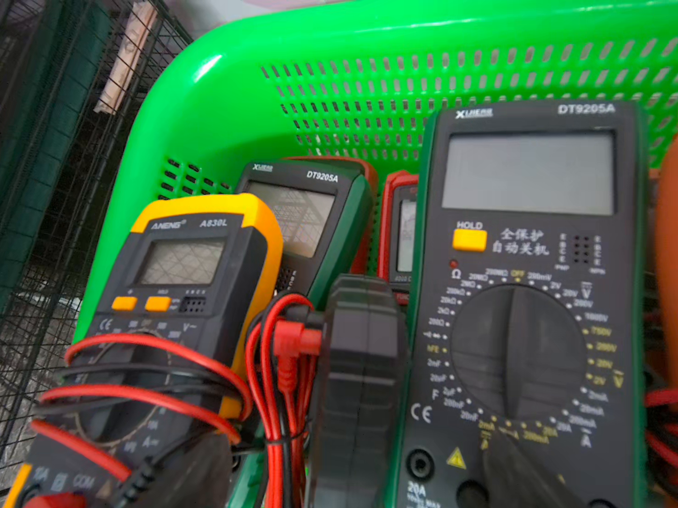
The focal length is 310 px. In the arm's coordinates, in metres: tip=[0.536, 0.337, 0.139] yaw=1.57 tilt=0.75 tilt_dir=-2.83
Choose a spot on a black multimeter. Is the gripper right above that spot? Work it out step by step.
Black multimeter: at (358, 373)
Spot straight below the gripper: (359, 451)
Offset right in the image ≈ 0.002 m
Offset up in the image ≈ 0.022 m
Image right, in the arm's axes = (cos(yaw), sin(yaw)) = (cos(1.57), sin(1.57)) = (0.001, 1.000)
Image up, in the arm's axes = (-sin(yaw), cos(yaw)) = (-1.000, 0.001)
Move = offset right × image right + offset up × image up = 0.002 × (0.001, 1.000) + 0.022 × (-1.000, 0.001) = (-0.022, 0.002) m
Target = tip + move = (0.536, 0.337) + (-0.022, 0.002) = (0.514, 0.339) m
Length of the move = √((-0.022)² + 0.002²) = 0.022 m
Lined up (within 0.02 m)? 0.022 ≥ 0.02, so no
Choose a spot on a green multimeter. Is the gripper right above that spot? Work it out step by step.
Green multimeter: at (524, 285)
Spot straight below the gripper: (359, 451)
Offset right in the image ≈ 0.057 m
Offset up in the image ≈ 0.051 m
Image right, in the arm's axes = (cos(yaw), sin(yaw)) = (cos(1.57), sin(1.57)) = (0.001, 1.000)
Image up, in the arm's axes = (-sin(yaw), cos(yaw)) = (-1.000, 0.001)
Move = offset right × image right + offset up × image up = 0.057 × (0.001, 1.000) + 0.051 × (-1.000, 0.001) = (-0.051, 0.057) m
Target = tip + move = (0.536, 0.337) + (-0.051, 0.057) = (0.485, 0.394) m
Length of the move = √((-0.051)² + 0.057²) = 0.076 m
Lined up (within 0.02 m)? 0.076 ≥ 0.02, so no
